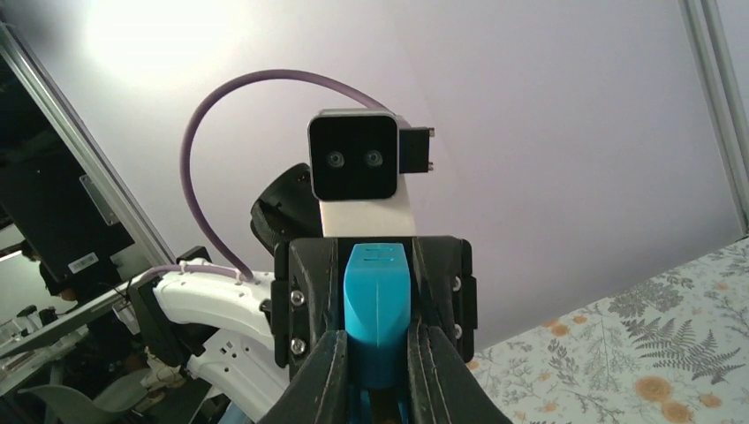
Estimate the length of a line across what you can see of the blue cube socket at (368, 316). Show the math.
Real span ≈ 1.5 cm
Edge pixels: (344, 316), (410, 316)
Apparent span = 410 - 344 = 66 px
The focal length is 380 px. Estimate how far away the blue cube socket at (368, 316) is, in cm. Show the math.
Depth = focal length * real span / apparent span = 380 * 1.5 / 66 = 8.6 cm
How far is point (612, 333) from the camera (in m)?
0.599
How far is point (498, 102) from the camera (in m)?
0.643
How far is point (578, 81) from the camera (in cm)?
63.2
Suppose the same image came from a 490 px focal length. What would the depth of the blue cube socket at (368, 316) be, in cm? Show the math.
Depth = focal length * real span / apparent span = 490 * 1.5 / 66 = 11.1 cm
